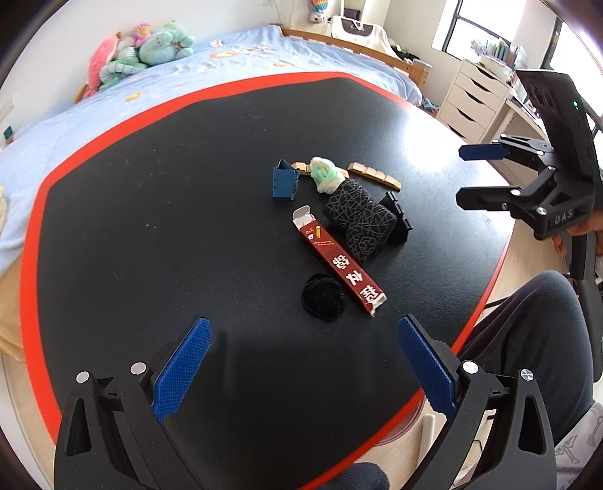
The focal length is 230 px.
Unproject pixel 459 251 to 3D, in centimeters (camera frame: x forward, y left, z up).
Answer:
(19.5, -15.5, 0.3)

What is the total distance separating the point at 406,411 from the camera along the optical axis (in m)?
0.12

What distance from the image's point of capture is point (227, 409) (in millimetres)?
113

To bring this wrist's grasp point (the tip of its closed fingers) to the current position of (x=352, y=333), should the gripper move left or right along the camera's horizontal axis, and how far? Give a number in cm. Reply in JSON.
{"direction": "right", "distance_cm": 3.2}

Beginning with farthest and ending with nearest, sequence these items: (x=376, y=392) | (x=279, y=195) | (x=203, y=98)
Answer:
(x=203, y=98) > (x=279, y=195) > (x=376, y=392)

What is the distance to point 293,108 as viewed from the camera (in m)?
0.29

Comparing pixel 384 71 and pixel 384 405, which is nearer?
pixel 384 405

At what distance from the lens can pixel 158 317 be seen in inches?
5.29

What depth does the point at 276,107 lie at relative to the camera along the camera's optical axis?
0.29m

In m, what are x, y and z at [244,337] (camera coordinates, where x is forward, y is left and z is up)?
(0.138, 0.038, -0.052)

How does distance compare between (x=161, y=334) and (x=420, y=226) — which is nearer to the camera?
(x=161, y=334)

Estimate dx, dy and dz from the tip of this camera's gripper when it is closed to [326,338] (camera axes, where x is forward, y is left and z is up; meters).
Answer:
(0.013, -0.015, -0.019)

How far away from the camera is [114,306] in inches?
5.13

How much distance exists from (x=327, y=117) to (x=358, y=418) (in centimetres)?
34.7

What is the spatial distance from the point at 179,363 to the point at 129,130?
1.208ft

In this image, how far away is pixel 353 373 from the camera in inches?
5.25

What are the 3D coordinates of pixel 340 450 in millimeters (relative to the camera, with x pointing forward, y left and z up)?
(106, -23, -123)

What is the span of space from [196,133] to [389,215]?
0.25 m

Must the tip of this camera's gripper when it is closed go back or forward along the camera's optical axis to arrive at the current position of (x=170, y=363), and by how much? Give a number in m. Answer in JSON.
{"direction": "back", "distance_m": 0.060}

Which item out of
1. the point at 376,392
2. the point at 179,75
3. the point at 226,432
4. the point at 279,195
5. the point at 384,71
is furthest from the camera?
the point at 384,71

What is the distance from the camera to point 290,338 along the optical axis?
0.463ft

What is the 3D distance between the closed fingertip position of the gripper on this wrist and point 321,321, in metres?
0.02

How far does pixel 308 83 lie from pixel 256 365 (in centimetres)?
46.8

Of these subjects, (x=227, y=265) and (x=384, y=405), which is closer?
(x=384, y=405)

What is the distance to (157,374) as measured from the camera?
0.06 metres

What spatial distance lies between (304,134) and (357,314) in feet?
0.71

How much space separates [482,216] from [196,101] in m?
0.46
